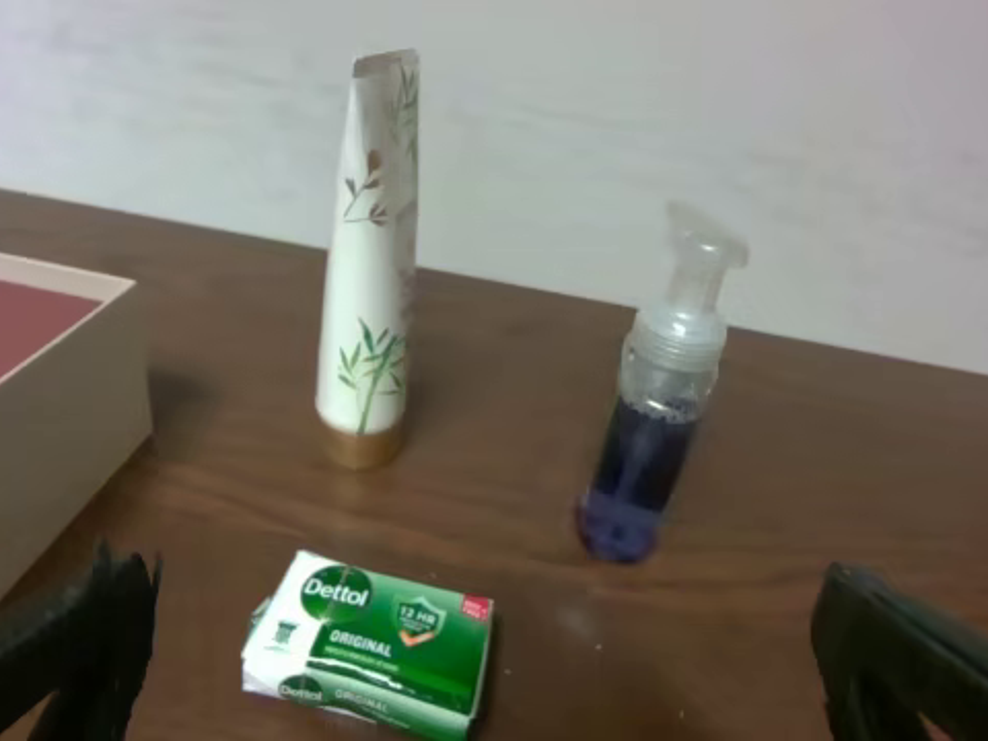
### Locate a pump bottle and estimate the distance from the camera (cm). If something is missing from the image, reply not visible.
(657, 402), 29 centimetres

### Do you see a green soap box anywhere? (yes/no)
Yes.

